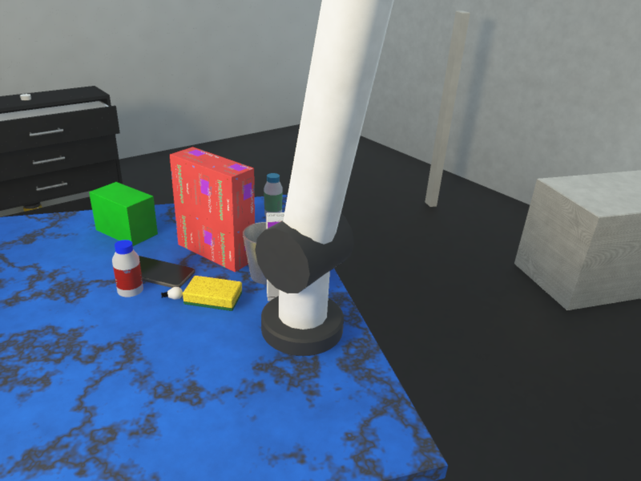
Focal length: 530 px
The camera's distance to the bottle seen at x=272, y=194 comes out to 125 centimetres.
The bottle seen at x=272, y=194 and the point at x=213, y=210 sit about 24 centimetres from each other.
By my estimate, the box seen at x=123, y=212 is 110 centimetres from the camera.
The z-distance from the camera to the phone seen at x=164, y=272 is 104 centimetres.
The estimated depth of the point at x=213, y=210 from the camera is 103 centimetres.
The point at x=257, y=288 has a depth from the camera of 102 centimetres.
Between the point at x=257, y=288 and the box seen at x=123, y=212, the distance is 33 centimetres.
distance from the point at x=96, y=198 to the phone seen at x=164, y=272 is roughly 25 centimetres
